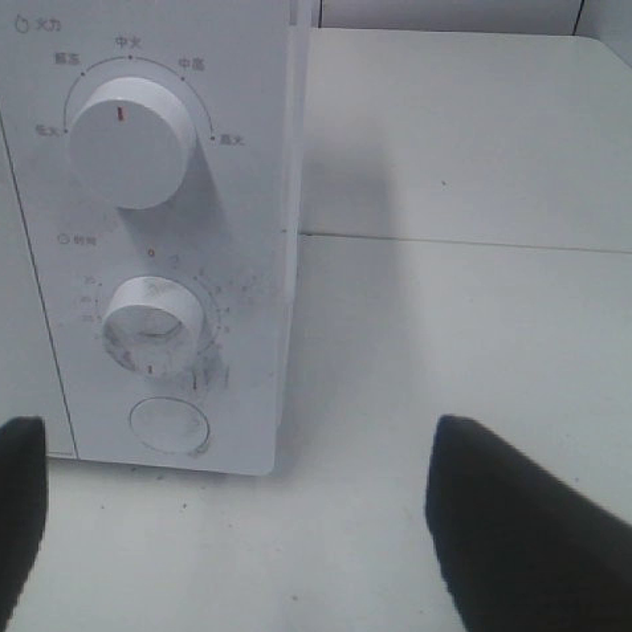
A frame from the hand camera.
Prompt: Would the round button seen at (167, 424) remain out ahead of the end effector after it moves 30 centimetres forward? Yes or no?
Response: no

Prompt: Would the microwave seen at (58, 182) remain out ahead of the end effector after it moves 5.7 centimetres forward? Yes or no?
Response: yes

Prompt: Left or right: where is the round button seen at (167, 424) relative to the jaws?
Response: left

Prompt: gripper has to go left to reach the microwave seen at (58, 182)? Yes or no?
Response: yes

